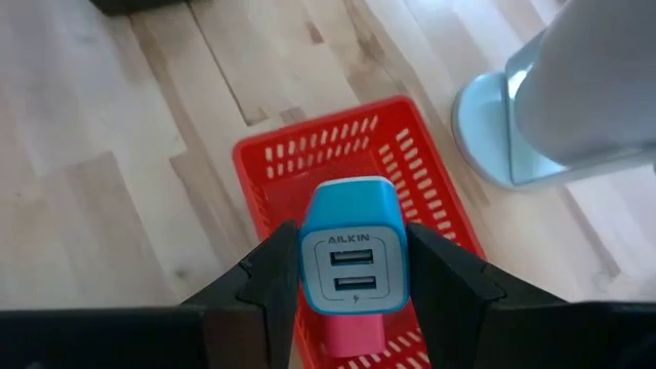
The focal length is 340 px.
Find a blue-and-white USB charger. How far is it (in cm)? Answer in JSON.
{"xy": [354, 242], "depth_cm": 9.4}
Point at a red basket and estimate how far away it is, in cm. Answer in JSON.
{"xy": [370, 139], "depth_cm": 23.4}
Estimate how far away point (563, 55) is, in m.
0.17
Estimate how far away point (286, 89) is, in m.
0.25
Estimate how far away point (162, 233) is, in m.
0.21
